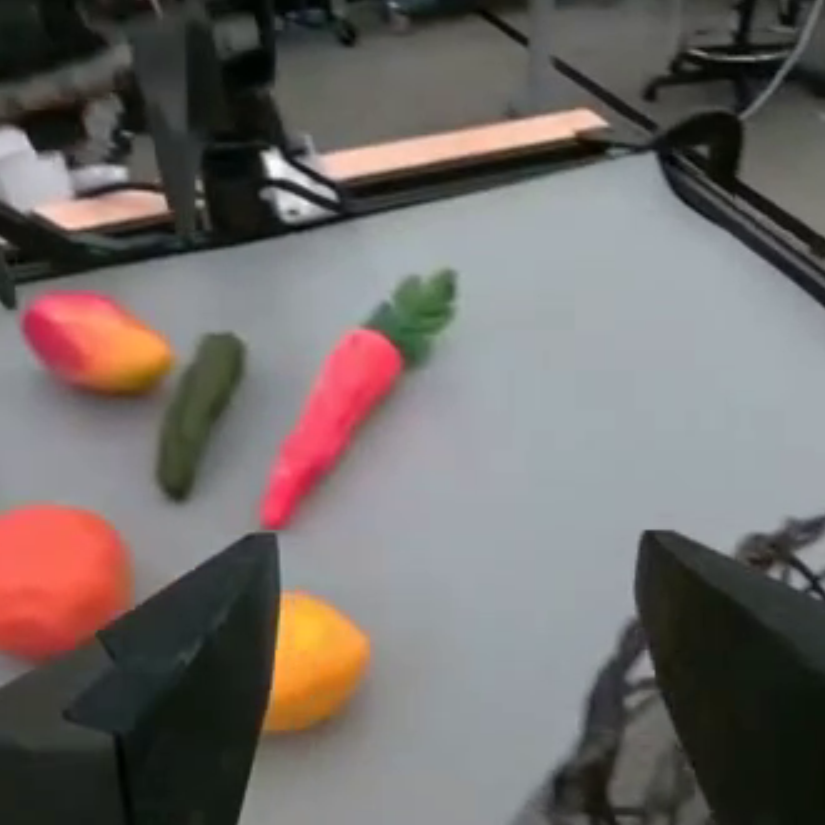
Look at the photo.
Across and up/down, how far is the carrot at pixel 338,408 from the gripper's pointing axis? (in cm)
left: 3.3 cm / down: 9.7 cm
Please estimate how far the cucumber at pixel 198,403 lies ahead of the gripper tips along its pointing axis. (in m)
0.358 m
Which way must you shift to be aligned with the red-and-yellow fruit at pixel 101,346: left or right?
left
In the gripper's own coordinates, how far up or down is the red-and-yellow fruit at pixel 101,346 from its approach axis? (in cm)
down: 7.7 cm
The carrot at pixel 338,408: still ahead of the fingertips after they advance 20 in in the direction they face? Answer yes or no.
no
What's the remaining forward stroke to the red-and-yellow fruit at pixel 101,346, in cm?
39.5 cm
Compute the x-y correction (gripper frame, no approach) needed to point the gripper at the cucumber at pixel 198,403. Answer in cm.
left: 11.8 cm / down: 10.2 cm
